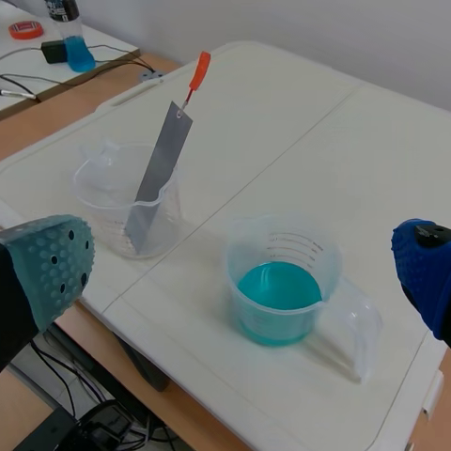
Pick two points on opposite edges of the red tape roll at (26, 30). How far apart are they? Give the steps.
Physical span ≈ 10.0 cm
Edge pixels: (8, 30), (43, 30)
Apparent span = 43 - 8 = 35 px
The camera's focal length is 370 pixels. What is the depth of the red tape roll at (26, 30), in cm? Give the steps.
Distance = focal length * physical span / apparent span = 370 * 10.0 / 35 = 105.7 cm
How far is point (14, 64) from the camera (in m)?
1.005
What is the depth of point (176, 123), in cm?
33.3
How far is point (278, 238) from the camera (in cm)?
32.8
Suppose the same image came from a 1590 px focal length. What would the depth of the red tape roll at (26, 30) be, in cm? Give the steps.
Distance = focal length * physical span / apparent span = 1590 * 10.0 / 35 = 454.3 cm
